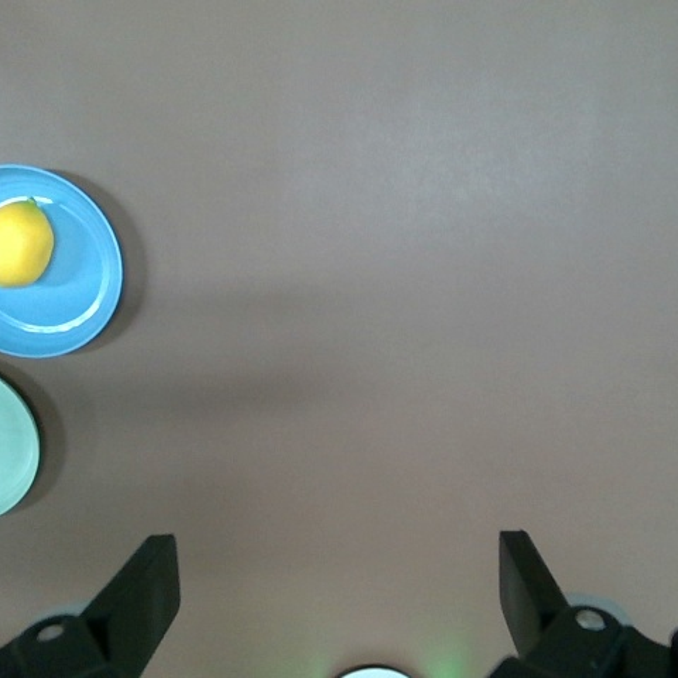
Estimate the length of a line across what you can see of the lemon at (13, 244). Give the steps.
Physical size ≈ 8.2 cm
Edge pixels: (13, 202), (13, 286)
Apparent size = 286 − 202 = 84 px
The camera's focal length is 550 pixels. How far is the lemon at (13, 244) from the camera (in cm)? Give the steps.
Distance = focal length × physical size ÷ apparent size = 550 × 8.2 ÷ 84 = 53.7 cm
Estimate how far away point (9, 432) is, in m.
0.621
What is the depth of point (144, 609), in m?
0.126
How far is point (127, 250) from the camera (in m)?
0.592
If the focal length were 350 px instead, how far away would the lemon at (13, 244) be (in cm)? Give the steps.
Distance = focal length × physical size ÷ apparent size = 350 × 8.2 ÷ 84 = 34.2 cm
